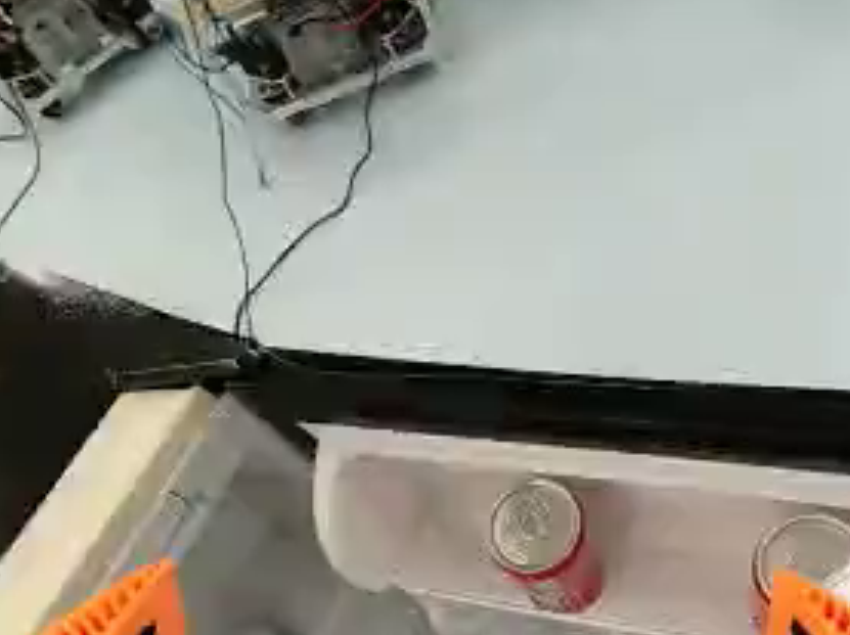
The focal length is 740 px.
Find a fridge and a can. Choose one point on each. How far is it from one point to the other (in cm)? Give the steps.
Fridge: at (320, 492), depth ≈ 41.5 cm
Can: at (538, 538), depth ≈ 39.4 cm
Difference across the image ≈ 12.3 cm
Depth difference = 41.5 - 39.4 = 2.1 cm
Total distance = √(difference across the image² + depth difference²) = √(12.3² + 2.1²) = 12.5 cm
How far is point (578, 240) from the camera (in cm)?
140.7
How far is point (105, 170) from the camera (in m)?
1.981
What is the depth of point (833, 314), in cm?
118.9
